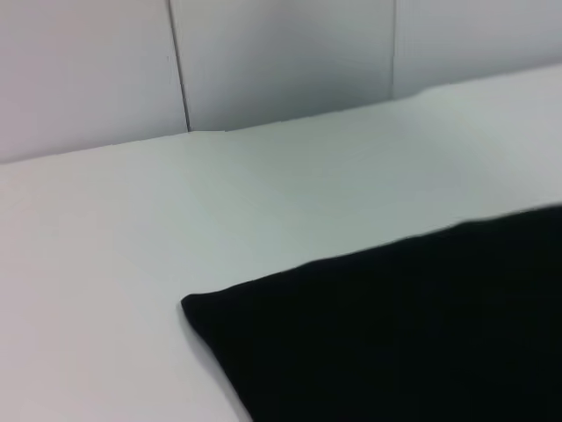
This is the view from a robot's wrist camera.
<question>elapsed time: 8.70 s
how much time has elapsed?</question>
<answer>8.70 s</answer>
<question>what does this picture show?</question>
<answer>it shows a black cloth lying on a white tabletop in front of a pale panelled wall.</answer>
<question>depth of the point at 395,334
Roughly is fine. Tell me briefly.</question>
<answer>The point at 395,334 sits 0.40 metres from the camera.</answer>
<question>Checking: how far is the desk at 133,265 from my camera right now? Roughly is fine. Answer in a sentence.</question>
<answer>From where the picture was taken, the desk at 133,265 is about 0.50 metres away.</answer>
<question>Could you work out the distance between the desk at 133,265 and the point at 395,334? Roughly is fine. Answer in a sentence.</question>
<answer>As the crow flies, the desk at 133,265 to the point at 395,334 is 0.25 metres.</answer>
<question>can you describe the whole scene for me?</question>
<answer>a piece of black fabric lies on a plain white surface, with one corner pointing left and the rest running out of view at the lower right. behind the surface is a pale wall or panel with thin vertical seams.</answer>
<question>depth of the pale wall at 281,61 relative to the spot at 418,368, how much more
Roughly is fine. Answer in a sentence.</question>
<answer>Along the optical axis, the pale wall at 281,61 is offset behind the spot at 418,368 by 0.44 metres.</answer>
